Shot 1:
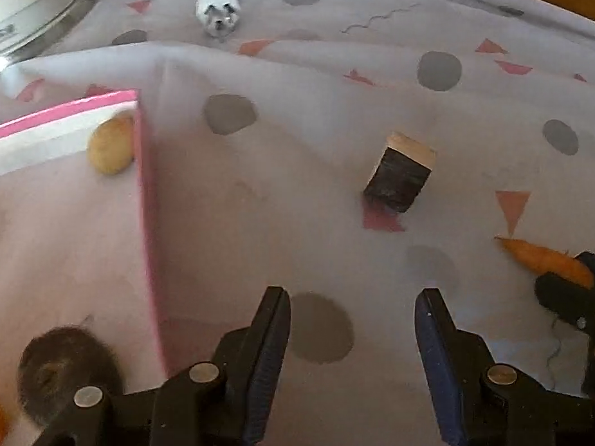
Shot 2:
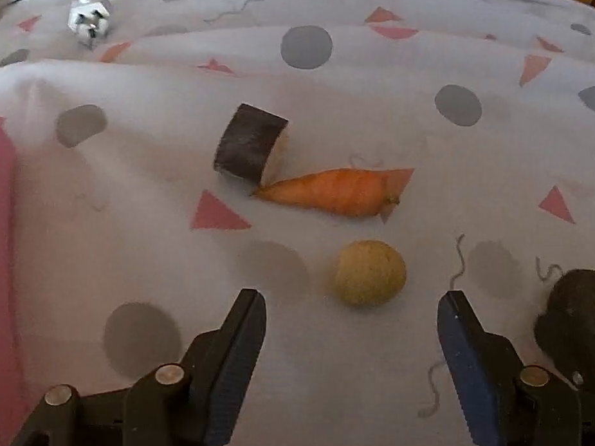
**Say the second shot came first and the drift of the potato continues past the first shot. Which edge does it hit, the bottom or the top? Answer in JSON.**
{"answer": "the top"}

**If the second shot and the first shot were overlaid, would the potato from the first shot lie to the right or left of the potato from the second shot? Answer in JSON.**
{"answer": "left"}

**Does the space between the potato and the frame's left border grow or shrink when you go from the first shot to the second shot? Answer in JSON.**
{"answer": "grow"}

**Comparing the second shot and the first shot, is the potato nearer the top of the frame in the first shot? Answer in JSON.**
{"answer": "yes"}

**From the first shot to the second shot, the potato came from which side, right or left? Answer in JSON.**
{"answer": "left"}

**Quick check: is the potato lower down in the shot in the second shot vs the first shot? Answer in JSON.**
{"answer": "yes"}

